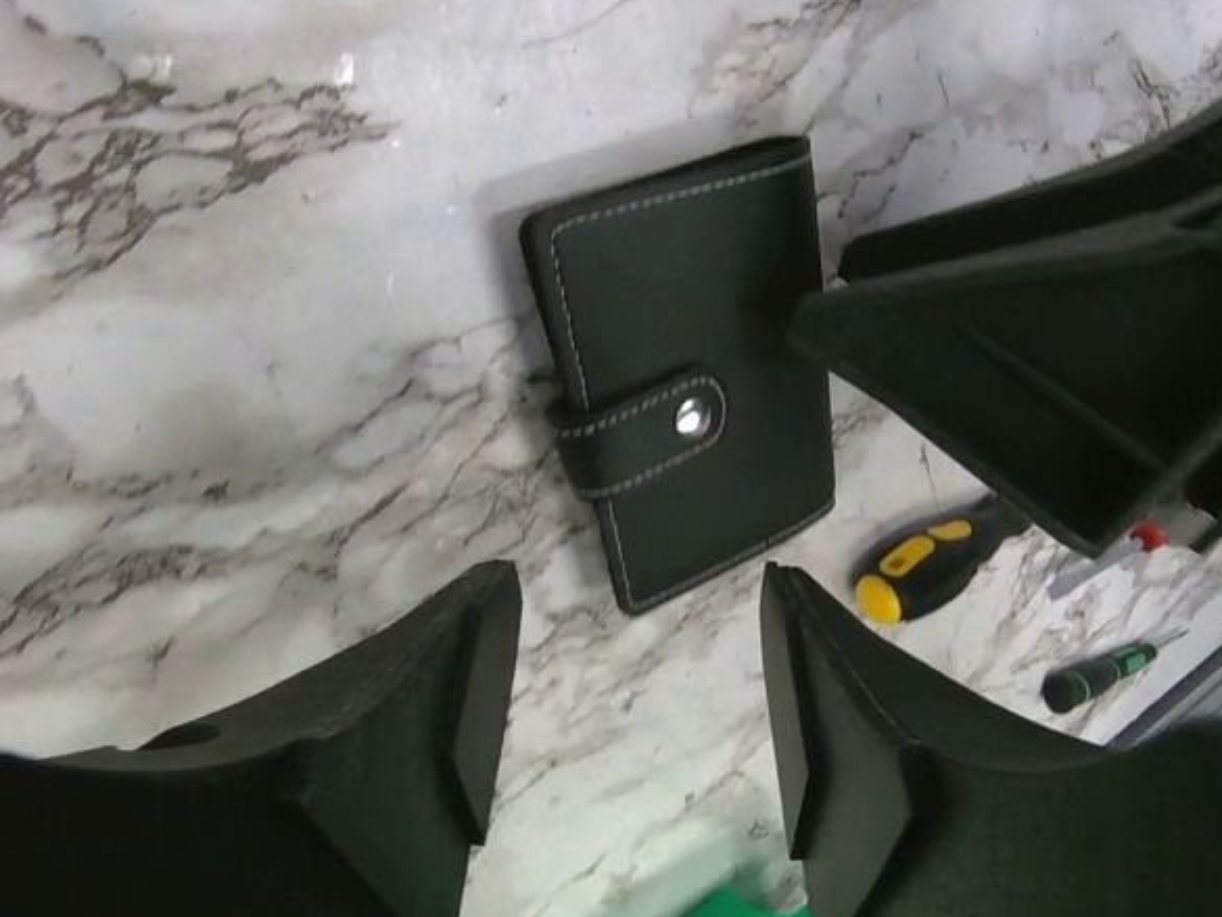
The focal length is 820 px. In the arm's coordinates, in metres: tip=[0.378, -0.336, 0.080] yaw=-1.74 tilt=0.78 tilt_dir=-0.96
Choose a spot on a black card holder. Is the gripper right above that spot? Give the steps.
Black card holder: at (671, 276)
Where the gripper would land: (501, 487)
Gap right in the picture ≈ 0.035 m
Gap up in the picture ≈ 0.049 m
Picture right, in the arm's axes = (cos(yaw), sin(yaw)) = (cos(-1.74), sin(-1.74)) = (-0.168, -0.986)
Picture up, in the arm's axes = (-sin(yaw), cos(yaw)) = (0.986, -0.168)
Move = gap right × picture right + gap up × picture up = 0.035 × (-0.168, -0.986) + 0.049 × (0.986, -0.168) = (0.042, -0.043) m
Target = tip + move = (0.378, -0.336) + (0.042, -0.043) = (0.420, -0.379) m
Distance to move = √(0.042² + (-0.043)²) = 0.060 m
Lined up (within 0.02 m)? 0.060 ≥ 0.02, so no
